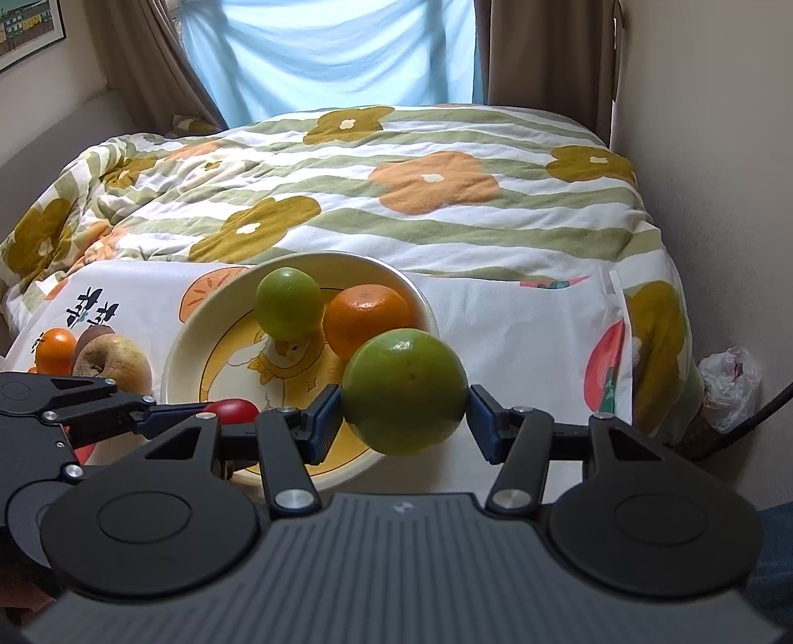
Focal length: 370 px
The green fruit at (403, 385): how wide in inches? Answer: roughly 1.8 inches
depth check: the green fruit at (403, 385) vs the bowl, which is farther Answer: the bowl
